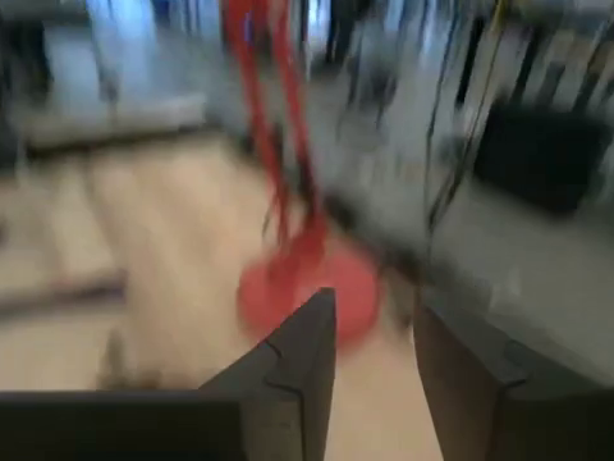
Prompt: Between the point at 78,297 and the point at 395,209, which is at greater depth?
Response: The point at 395,209

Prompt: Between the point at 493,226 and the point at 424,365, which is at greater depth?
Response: The point at 493,226

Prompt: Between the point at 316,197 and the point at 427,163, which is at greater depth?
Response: The point at 427,163

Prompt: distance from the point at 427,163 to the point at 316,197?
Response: Approximately 101.2 inches

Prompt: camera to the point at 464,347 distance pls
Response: Approximately 2.8 inches

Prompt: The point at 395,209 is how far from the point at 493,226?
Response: Approximately 20.7 inches

